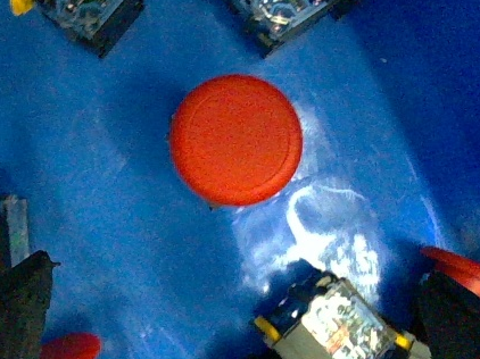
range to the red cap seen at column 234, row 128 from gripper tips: 1.5 inches
